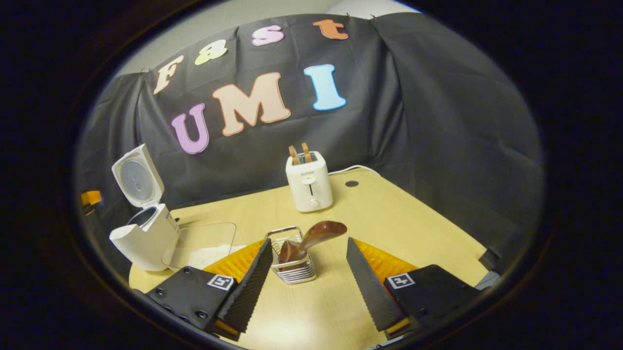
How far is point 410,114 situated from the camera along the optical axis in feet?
2.23

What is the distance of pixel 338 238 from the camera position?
36.6 centimetres

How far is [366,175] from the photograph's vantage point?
2.239 ft

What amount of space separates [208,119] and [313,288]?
912 mm

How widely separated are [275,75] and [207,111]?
0.42 metres

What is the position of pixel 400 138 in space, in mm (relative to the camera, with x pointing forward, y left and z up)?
(757, -511, 263)

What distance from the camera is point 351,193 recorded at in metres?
0.56

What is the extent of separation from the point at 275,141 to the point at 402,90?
820 mm

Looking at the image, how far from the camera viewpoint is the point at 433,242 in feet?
0.83

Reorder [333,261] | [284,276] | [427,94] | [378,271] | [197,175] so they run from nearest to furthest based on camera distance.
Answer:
[378,271] < [284,276] < [333,261] < [427,94] < [197,175]

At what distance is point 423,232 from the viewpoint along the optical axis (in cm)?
29.8

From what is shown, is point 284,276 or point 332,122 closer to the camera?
point 284,276

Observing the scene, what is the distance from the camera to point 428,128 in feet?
1.98

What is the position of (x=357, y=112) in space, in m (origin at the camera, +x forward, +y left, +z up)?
(0.704, -0.237, 0.391)

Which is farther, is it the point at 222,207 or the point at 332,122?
the point at 332,122

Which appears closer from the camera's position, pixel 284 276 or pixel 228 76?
pixel 284 276

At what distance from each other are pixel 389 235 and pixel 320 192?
246mm

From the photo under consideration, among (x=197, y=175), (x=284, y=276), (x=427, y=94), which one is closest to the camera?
(x=284, y=276)

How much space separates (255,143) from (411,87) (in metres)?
0.95

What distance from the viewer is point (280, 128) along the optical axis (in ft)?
2.40

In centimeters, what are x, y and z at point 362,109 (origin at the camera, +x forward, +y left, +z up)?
(69.9, -26.7, 41.2)

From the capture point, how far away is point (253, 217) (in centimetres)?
52.9

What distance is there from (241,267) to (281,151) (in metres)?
0.73
